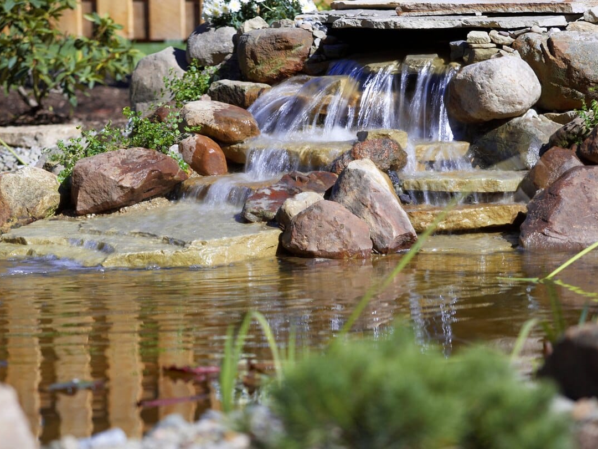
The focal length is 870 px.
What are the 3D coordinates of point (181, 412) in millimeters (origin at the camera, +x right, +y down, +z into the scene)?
(-407, 652, 3019)

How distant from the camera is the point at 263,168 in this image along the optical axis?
808 cm

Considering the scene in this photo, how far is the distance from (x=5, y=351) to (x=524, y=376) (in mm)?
2182

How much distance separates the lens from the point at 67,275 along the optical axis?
18.5ft

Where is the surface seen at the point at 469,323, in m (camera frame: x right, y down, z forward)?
(0.82, 0.48, 4.20)

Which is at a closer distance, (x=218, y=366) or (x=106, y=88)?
(x=218, y=366)

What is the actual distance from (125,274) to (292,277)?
1.09m

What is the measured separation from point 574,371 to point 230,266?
3.52 metres

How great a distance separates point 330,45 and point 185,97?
174cm

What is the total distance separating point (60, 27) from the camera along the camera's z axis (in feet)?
47.8

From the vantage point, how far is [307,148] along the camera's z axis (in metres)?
7.87

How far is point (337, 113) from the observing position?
28.6 ft

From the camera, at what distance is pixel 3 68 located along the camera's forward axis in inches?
449

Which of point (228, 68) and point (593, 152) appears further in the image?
point (228, 68)

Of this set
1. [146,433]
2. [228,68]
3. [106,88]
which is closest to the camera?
[146,433]

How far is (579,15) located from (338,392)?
298 inches

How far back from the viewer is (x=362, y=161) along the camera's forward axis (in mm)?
6804

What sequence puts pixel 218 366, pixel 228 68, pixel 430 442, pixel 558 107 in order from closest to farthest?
pixel 430 442, pixel 218 366, pixel 558 107, pixel 228 68

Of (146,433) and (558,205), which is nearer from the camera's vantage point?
(146,433)

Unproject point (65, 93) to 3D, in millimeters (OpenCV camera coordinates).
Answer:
(-3140, -1754, 11668)

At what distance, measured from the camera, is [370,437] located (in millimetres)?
2148

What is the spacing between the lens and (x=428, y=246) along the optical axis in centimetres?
644

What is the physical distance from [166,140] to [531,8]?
3882mm
